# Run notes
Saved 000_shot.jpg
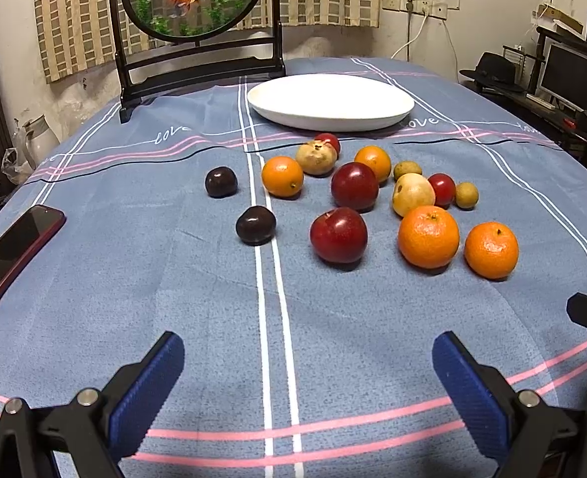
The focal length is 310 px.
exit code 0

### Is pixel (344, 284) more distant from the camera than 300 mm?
No

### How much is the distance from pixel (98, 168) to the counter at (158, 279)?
257 mm

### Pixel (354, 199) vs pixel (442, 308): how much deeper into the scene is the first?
71 mm

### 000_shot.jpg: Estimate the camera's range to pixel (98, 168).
353 mm

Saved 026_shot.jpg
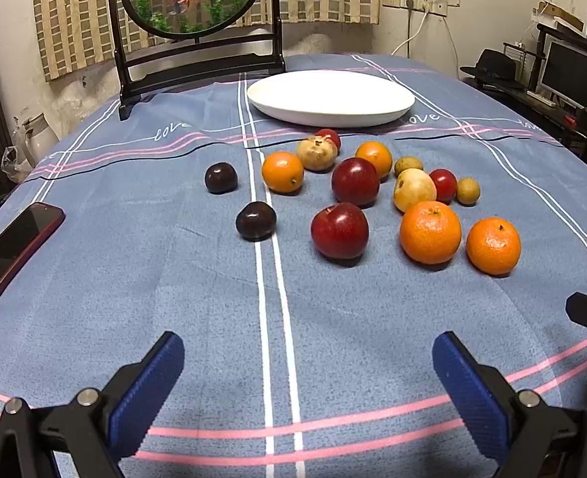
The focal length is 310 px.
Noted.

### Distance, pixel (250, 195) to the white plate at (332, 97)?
299 mm

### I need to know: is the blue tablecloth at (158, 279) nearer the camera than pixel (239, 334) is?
No

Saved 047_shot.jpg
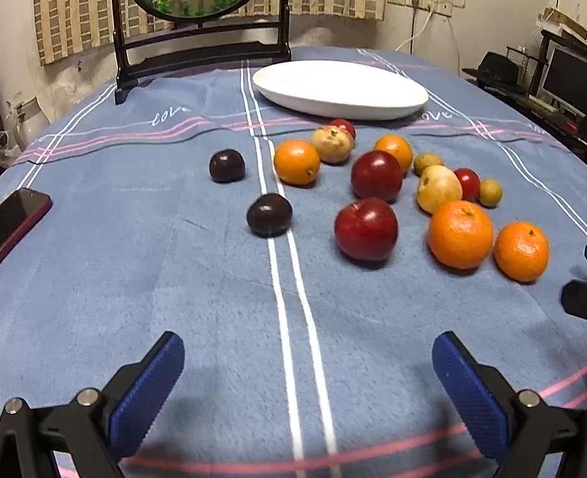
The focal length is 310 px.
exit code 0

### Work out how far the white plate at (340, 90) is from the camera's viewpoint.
441 mm

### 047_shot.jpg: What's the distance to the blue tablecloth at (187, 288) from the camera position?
168 mm

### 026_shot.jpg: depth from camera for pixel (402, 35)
1101 mm

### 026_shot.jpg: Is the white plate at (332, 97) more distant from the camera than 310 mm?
Yes

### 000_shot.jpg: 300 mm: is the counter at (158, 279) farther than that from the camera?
No

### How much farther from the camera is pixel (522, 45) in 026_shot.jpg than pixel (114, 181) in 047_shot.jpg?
728 mm

